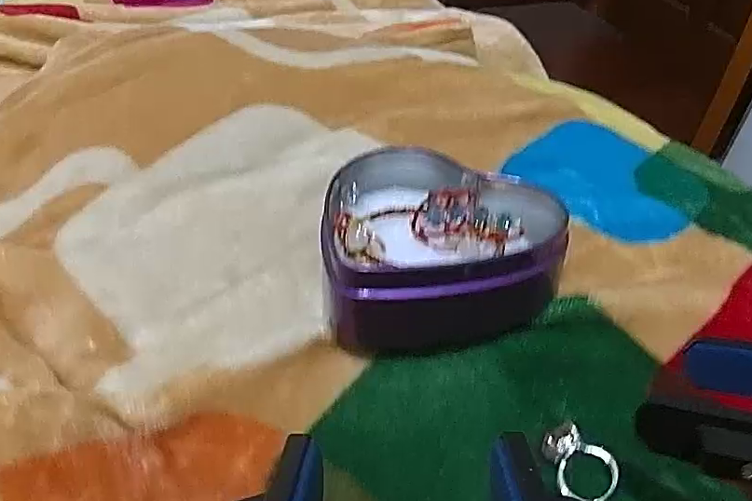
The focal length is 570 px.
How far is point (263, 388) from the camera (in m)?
0.197
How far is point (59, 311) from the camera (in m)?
0.209
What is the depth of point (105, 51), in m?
0.305
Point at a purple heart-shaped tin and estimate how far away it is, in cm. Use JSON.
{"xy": [399, 242], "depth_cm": 22.9}
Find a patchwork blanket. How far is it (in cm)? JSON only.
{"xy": [47, 334], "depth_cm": 20.2}
